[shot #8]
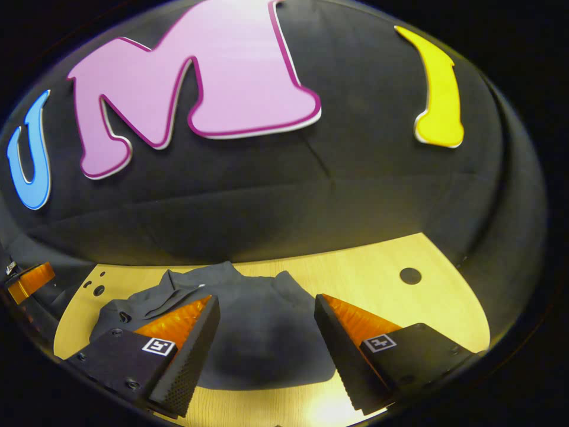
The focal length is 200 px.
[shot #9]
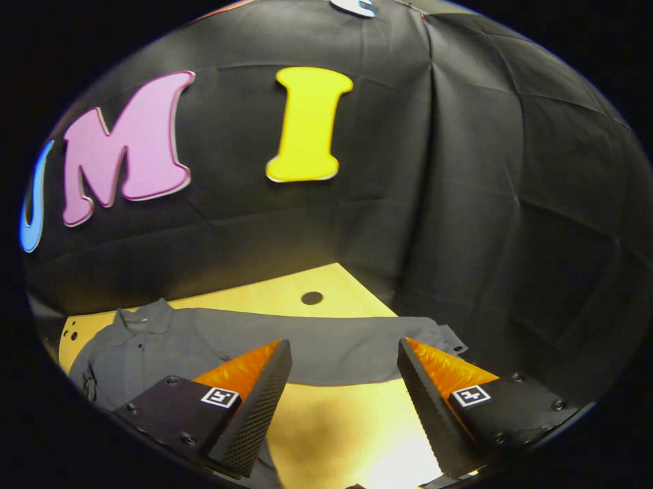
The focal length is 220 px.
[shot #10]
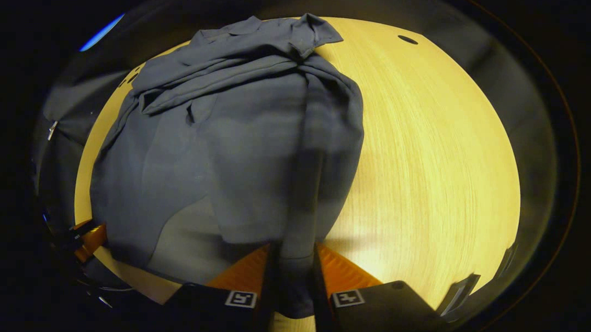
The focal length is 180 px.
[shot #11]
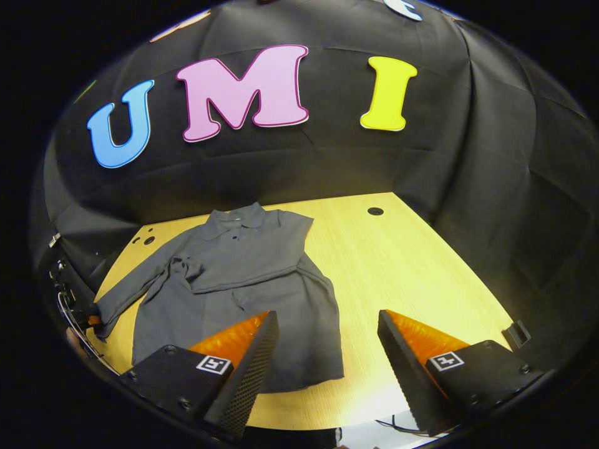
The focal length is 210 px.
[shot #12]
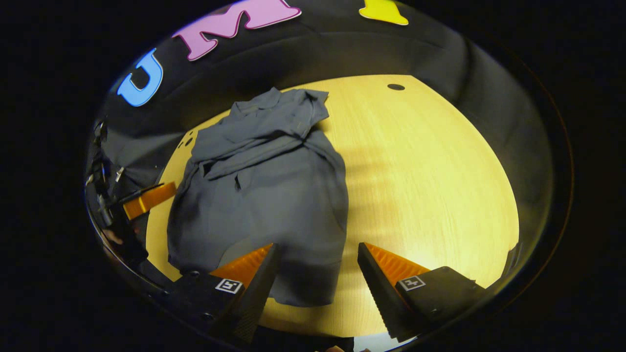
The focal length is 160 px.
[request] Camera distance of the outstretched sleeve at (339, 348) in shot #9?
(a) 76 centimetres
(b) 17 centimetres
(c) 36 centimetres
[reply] c
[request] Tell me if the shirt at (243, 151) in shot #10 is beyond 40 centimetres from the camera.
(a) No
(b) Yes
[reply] a
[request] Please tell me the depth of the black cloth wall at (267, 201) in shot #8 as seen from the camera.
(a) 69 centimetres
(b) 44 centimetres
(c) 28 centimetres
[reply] c
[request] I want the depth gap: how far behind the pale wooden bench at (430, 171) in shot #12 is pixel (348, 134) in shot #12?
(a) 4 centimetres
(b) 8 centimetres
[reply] b
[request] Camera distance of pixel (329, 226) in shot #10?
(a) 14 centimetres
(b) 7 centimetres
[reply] a
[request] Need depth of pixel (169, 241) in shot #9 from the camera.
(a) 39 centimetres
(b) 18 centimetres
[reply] a
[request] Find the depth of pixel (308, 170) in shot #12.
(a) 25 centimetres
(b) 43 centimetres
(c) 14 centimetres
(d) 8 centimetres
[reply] a
